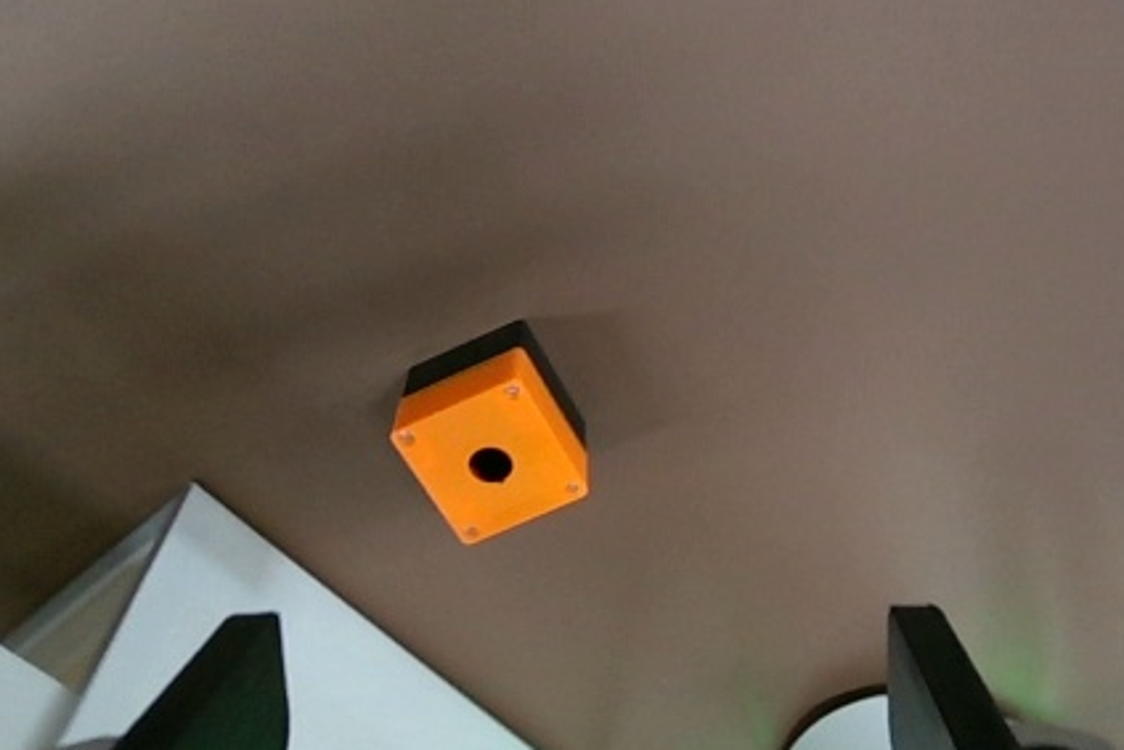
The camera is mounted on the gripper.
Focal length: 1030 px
I'm curious how wide the orange box is.
0.086 m.
